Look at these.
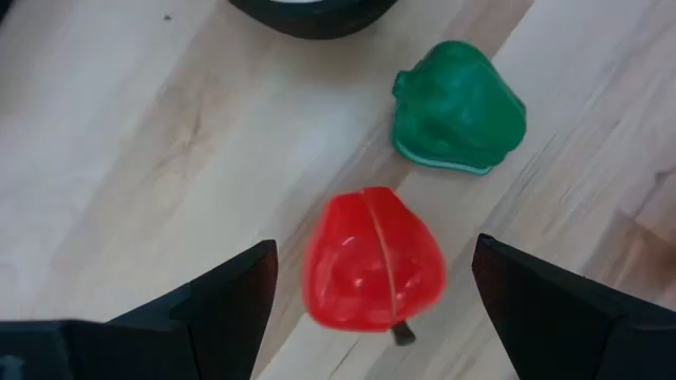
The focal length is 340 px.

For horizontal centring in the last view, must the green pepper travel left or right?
Left.
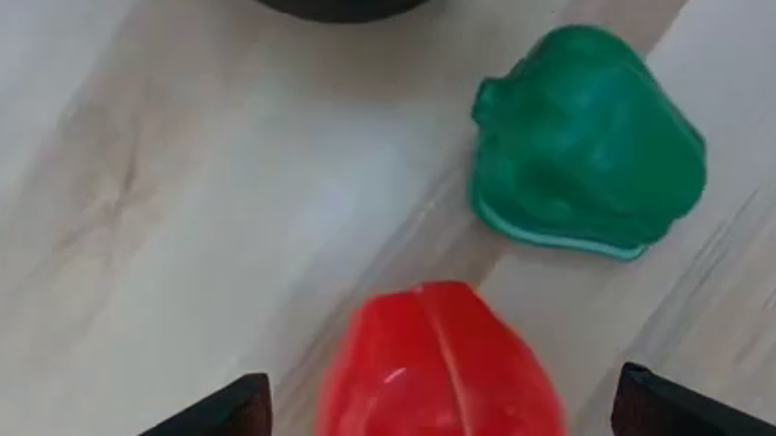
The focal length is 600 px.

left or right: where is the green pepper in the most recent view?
Right.
